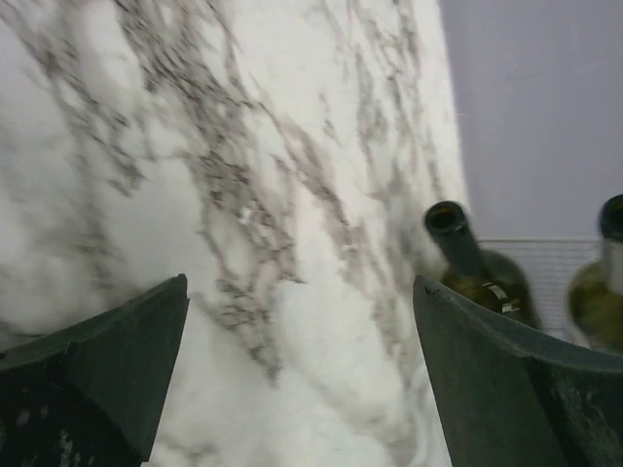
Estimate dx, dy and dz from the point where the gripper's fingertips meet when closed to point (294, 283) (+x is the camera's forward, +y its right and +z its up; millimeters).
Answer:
(62, -5, -7)

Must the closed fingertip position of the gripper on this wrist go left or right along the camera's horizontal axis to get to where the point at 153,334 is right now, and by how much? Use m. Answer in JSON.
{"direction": "left", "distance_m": 0.044}

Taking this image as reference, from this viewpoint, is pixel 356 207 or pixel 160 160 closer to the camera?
pixel 160 160

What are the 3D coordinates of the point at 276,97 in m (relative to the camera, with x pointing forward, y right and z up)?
(0.198, -0.020, 0.072)

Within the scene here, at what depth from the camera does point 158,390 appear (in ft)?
0.39

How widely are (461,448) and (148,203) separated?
13.2 cm

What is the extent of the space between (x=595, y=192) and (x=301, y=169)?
0.34 metres

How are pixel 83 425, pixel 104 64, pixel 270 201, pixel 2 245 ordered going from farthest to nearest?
1. pixel 270 201
2. pixel 104 64
3. pixel 2 245
4. pixel 83 425

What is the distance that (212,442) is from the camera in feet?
0.56

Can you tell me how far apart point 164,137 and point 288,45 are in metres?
0.10

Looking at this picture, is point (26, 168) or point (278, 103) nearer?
point (26, 168)

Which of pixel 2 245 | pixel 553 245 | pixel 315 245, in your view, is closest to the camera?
pixel 2 245

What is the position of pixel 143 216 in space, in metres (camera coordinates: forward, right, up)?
(0.145, -0.065, 0.008)

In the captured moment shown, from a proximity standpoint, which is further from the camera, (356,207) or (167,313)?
(356,207)

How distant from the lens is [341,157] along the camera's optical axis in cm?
24.4

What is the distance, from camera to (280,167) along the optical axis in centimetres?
20.2

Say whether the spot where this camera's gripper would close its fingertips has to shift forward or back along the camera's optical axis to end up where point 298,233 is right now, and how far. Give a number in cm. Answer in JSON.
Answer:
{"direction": "forward", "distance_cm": 6.4}

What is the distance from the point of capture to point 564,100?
35.9cm

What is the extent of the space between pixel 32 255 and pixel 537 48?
0.42m

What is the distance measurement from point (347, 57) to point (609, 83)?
25.7cm

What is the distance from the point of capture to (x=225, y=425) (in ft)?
0.58

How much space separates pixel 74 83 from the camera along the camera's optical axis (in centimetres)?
12.6

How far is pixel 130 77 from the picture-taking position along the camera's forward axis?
0.459 ft

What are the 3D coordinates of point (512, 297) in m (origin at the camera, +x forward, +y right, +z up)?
(0.307, 0.160, -0.049)

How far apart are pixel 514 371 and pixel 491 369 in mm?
10

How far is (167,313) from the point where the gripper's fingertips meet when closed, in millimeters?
49

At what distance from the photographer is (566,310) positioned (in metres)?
0.29
